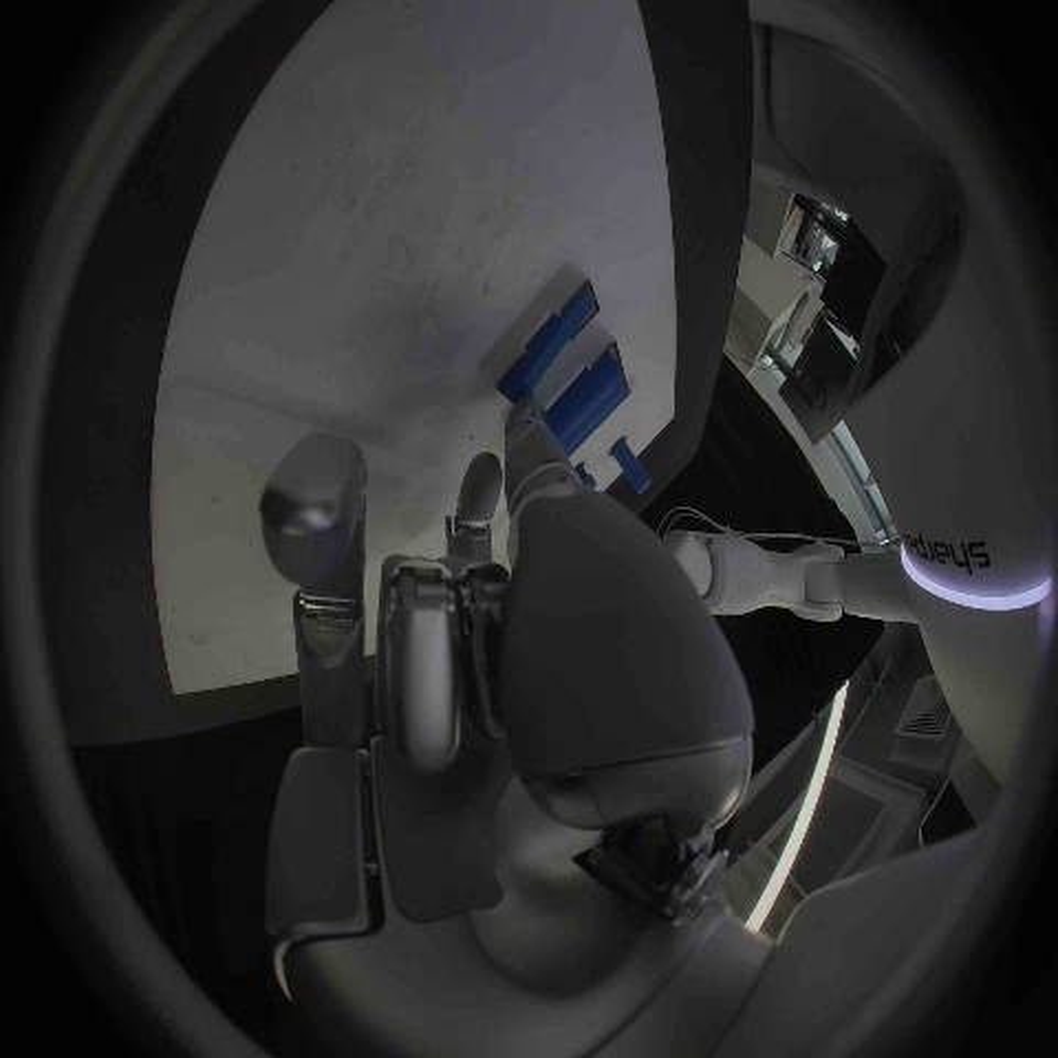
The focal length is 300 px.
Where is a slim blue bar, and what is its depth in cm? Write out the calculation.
Pixel: (541, 351)
Opposite edges: (507, 395), (592, 291)
Span in pixels = sqrt((592 - 507)^2 + (395 - 291)^2) = 134 px
Real span: about 5.4 cm
Distance = focal length * real span / span in pixels = 300 * 5.4 / 134 = 12.1 cm
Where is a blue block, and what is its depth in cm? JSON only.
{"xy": [622, 452], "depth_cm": 25.3}
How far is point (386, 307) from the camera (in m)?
0.082
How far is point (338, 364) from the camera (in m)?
0.084
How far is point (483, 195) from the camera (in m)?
0.071
